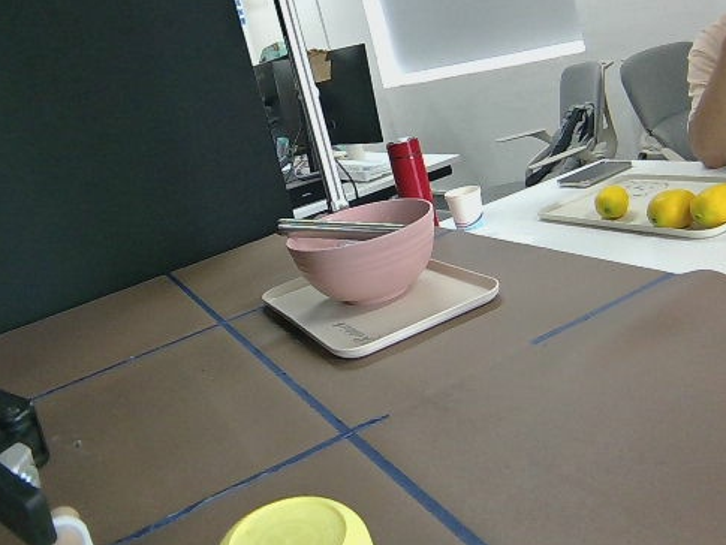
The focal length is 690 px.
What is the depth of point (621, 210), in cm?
123.2
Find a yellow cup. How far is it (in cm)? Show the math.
Pixel: (306, 521)
Endpoints: (238, 521), (363, 521)
Size in pixels = 363 − 238 = 125 px
Real size ≈ 4.8 cm
Distance = focal length × real size / size in pixels = 690 × 4.8 / 125 = 26.5 cm
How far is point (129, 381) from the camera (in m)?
0.872
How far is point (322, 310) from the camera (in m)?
0.910
